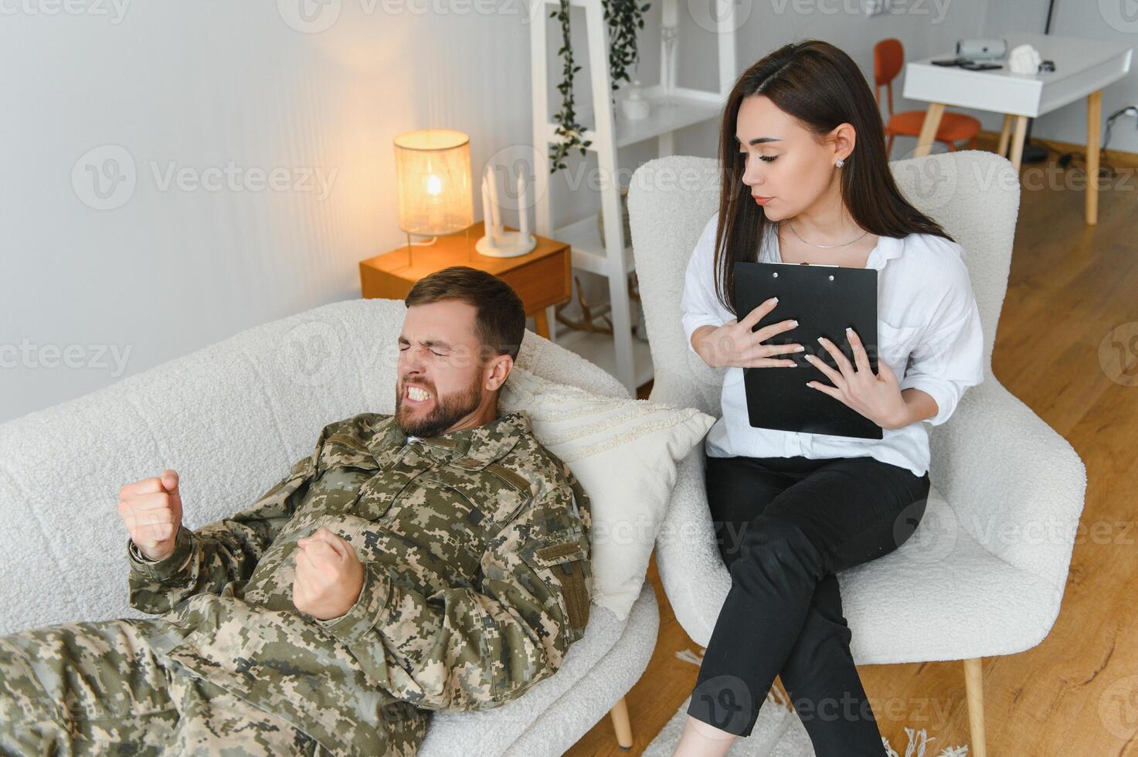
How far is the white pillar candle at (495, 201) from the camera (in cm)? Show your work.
Edges: (492, 166), (497, 236)
True size ≈ 15.9 cm
Size in the image = √((497 - 492)² + (236 - 166)²) = 70 px
Focal length ≈ 1020 px
Depth = focal length × true size / size in the image = 1020 × 15.9 / 70 = 231.7 cm
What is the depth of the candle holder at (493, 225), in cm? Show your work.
Edges: (492, 166), (485, 256)
True size ≈ 20.8 cm
Size in the image = √((492 - 485)² + (256 - 166)²) = 90 px
Depth = focal length × true size / size in the image = 1020 × 20.8 / 90 = 235.7 cm
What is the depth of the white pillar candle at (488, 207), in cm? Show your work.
Edges: (487, 168), (490, 237)
True size ≈ 15.8 cm
Size in the image = √((490 - 487)² + (237 - 168)²) = 69 px
Depth = focal length × true size / size in the image = 1020 × 15.8 / 69 = 233.6 cm
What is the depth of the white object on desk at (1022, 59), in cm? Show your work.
Edges: (1007, 60), (1042, 60)
True size ≈ 11.6 cm
Size in the image = 1042 - 1007 = 35 px
Depth = focal length × true size / size in the image = 1020 × 11.6 / 35 = 338.1 cm
